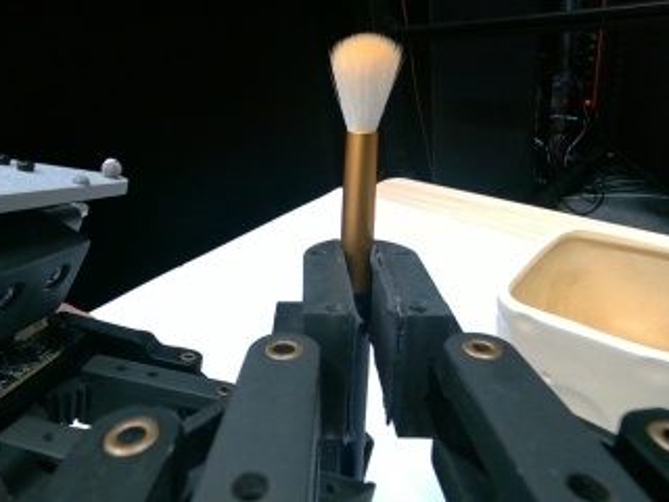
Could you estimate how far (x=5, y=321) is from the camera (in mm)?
120

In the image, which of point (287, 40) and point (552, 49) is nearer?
point (287, 40)

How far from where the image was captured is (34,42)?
93.4 cm

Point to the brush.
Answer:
(358, 157)

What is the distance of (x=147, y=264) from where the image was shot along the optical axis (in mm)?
1237

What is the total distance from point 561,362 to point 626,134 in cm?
195.4

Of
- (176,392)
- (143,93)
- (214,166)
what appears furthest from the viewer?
(214,166)

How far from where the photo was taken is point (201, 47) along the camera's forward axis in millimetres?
1205

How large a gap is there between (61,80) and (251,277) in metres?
0.845

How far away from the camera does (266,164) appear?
1457 millimetres

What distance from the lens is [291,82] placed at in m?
1.455

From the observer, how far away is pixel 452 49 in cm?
145.6

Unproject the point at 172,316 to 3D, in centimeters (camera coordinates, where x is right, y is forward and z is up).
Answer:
(-15.5, 42.8, -6.3)

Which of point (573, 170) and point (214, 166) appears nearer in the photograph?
point (214, 166)

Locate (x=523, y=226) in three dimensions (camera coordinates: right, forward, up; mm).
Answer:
(203, 496, 26)

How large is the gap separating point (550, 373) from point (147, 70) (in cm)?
119.0

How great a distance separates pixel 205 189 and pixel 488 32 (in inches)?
33.56

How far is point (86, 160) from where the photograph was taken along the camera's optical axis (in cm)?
106.3
